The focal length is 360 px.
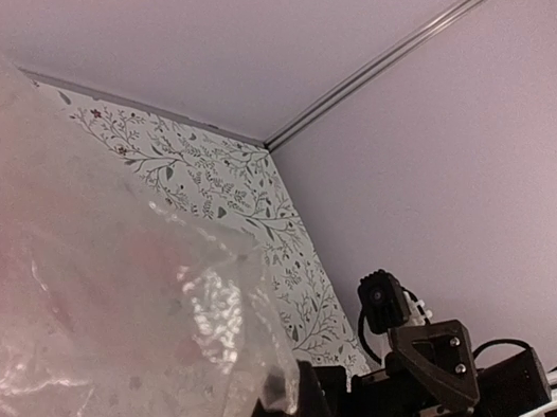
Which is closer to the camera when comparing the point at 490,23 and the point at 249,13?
the point at 249,13

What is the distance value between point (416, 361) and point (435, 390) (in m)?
0.03

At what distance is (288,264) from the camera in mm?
721

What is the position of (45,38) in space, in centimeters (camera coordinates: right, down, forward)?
(-33.3, -23.5, 39.8)

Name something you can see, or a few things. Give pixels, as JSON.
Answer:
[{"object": "bag", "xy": [83, 292]}]

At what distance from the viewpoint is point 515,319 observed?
63.7 cm

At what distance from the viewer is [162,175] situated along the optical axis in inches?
22.04

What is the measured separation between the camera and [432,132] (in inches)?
29.92

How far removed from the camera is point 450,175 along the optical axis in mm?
735

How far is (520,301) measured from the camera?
0.63 meters

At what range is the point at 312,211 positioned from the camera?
91.6 cm

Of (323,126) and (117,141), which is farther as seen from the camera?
(323,126)

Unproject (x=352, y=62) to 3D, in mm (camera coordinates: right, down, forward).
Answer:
(172, -342, 790)

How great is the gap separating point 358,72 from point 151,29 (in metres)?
0.53

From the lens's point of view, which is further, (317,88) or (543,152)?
(317,88)

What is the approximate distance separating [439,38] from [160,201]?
0.73 m

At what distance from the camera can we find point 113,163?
19.06 inches

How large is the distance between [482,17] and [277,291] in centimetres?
78.3
